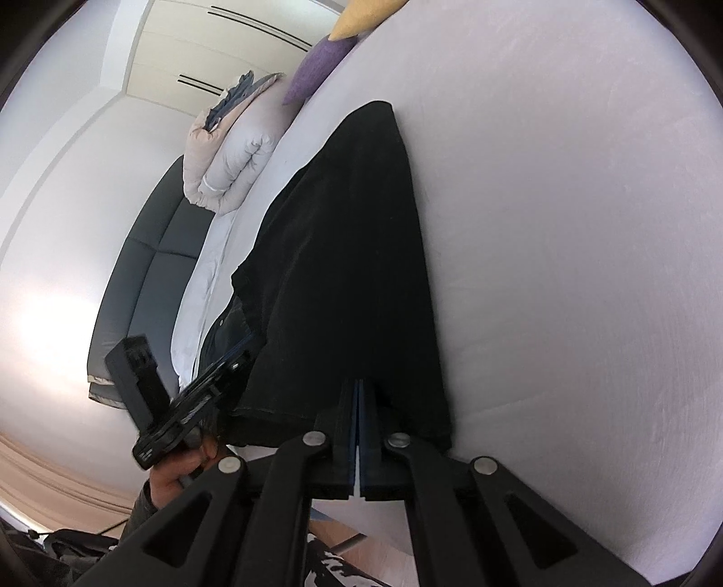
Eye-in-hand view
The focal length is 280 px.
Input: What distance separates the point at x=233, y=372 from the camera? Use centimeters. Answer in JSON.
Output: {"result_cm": 23.1}
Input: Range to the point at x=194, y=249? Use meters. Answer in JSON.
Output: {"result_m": 1.572}
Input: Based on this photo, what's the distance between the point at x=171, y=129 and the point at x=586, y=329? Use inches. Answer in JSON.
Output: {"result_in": 128.1}
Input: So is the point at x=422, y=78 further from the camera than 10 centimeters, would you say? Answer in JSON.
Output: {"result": true}
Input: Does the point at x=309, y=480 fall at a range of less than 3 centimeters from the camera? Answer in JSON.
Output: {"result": false}
